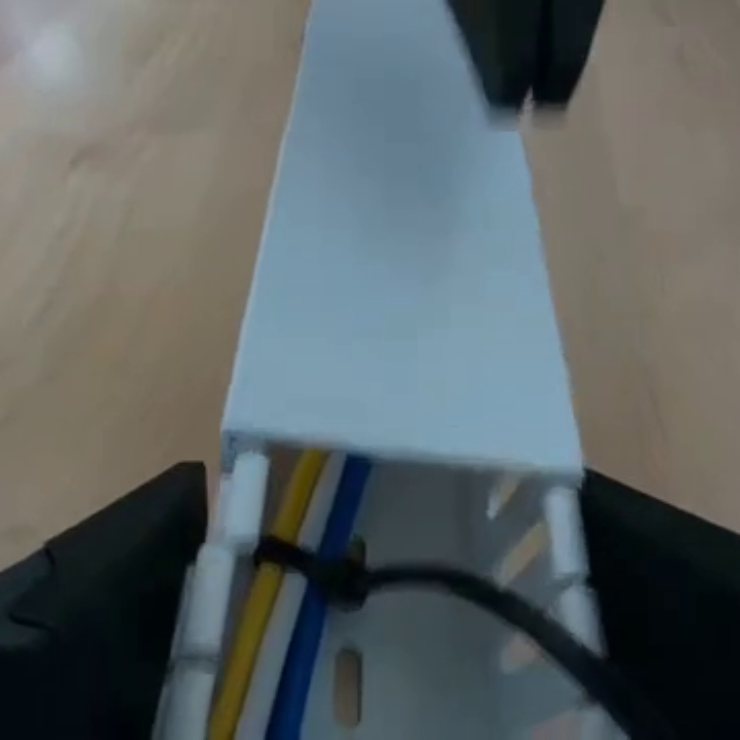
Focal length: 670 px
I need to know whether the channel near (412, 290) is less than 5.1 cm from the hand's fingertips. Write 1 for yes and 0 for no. 1
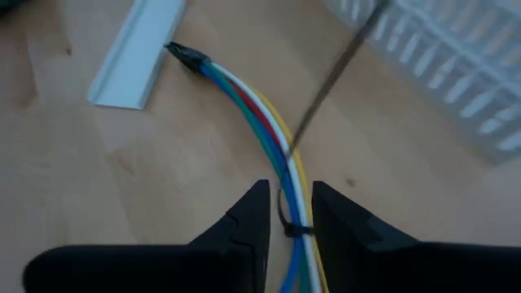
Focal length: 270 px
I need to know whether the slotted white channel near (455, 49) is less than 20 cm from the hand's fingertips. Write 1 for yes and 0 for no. 1
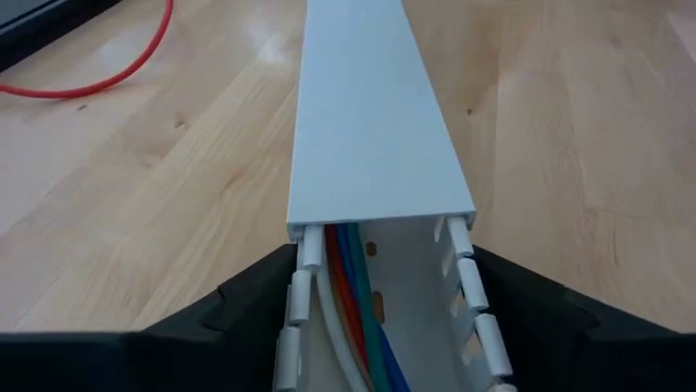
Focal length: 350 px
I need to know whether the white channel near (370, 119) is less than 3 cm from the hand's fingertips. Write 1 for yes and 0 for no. 0
